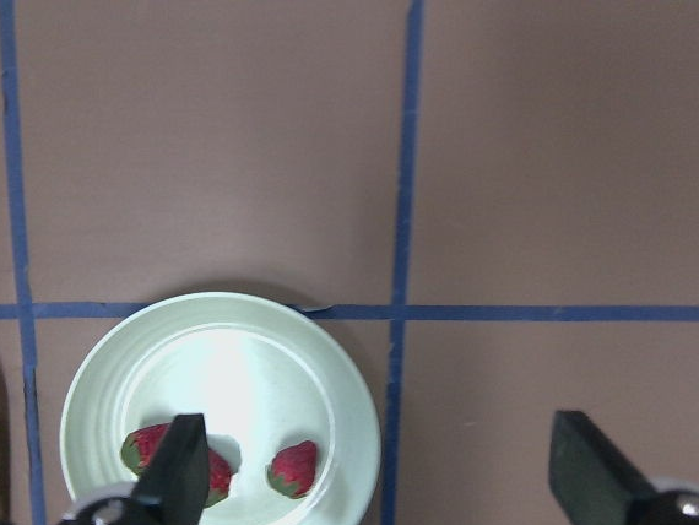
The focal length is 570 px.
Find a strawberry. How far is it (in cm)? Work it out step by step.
Location: (292, 469)
Edges: (288, 495), (294, 445)
Size in pixels = sqrt((294 - 288)^2 + (495 - 445)^2) = 50 px
True size: about 3.0 cm
Distance from the camera = focal length * true size / size in pixels = 570 * 3.0 / 50 = 34.2 cm
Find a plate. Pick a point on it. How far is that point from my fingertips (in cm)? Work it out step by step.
Where the fingertips would meet: pixel (377, 431), depth: about 15.9 cm
Plate: pixel (234, 358), depth: about 36.2 cm
Ahead = object depth - fingertip depth = 36.2 - 15.9 = 20.3 cm
Right of the fingertips: about -7.5 cm
Down from the fingertips: about 0.3 cm
Distance = sqrt(ahead^2 + right^2 + down^2) = sqrt(20.3^2 + (-7.5)^2 + 0.3^2) = 21.6 cm
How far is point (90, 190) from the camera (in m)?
0.351
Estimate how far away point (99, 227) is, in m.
0.355
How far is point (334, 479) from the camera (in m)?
0.371
